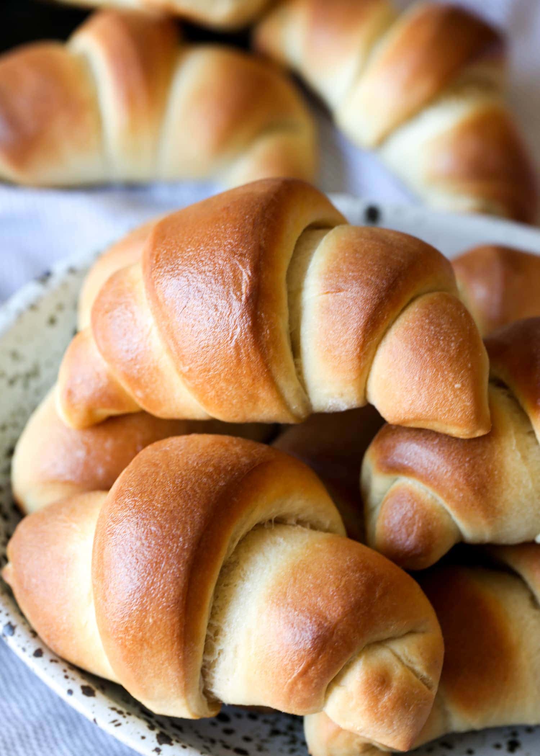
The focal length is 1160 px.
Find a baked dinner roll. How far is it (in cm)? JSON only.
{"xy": [279, 321], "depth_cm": 27.4}
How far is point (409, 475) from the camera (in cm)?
28.2
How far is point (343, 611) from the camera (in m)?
0.256
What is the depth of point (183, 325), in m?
0.275
